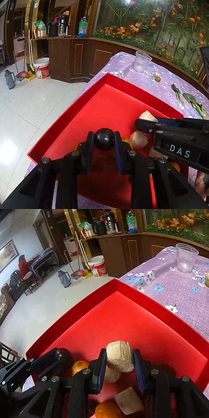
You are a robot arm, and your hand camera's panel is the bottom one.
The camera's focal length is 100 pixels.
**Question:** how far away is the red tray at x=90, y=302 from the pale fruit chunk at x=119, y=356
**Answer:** Roughly 13 cm.

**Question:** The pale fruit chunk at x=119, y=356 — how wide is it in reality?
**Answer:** Roughly 3 cm.

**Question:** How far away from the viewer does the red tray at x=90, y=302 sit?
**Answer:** Roughly 19 cm.

